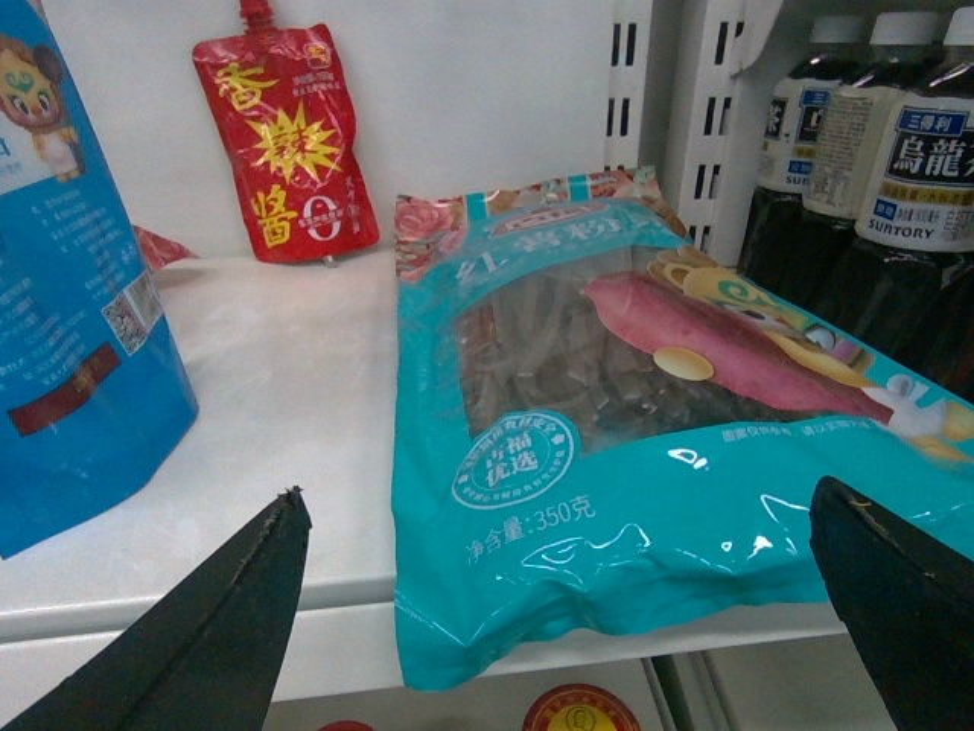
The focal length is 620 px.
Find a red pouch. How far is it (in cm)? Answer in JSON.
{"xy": [291, 145], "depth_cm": 41.2}
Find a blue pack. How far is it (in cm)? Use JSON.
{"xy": [76, 305], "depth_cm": 20.6}
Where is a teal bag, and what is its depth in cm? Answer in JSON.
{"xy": [609, 442], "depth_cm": 19.1}
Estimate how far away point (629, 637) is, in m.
0.181
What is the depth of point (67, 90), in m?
0.220
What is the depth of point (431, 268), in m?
0.372
